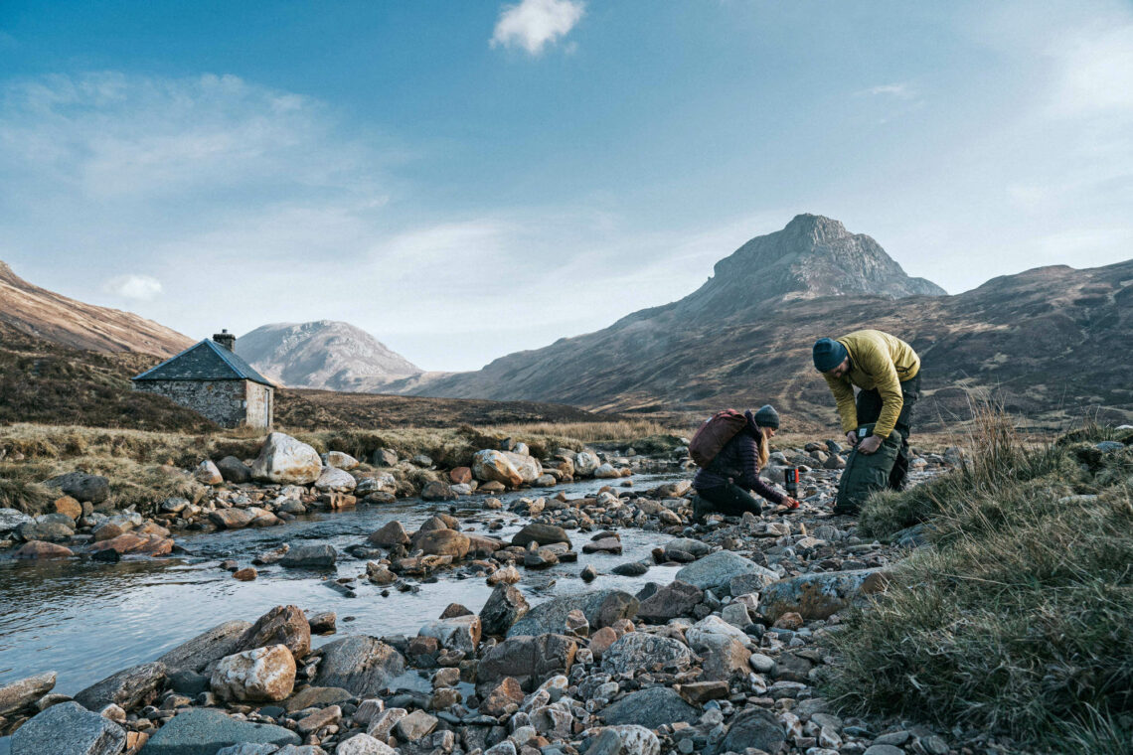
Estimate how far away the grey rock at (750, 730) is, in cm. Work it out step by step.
Opposite edges: (722, 739), (785, 740)
Actual span: about 30.8 cm
Span in the image = sqrt((785 - 722)^2 + (740 - 739)^2) = 63 px
Focal length: about 580 px
Depth = focal length * actual span / span in the image = 580 * 30.8 / 63 = 283.6 cm
